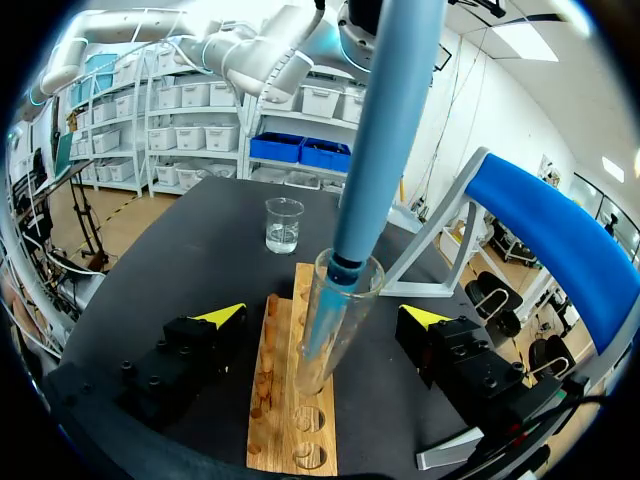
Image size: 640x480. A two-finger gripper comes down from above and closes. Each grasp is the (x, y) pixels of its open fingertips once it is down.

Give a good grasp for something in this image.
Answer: [[258, 218], [307, 224]]

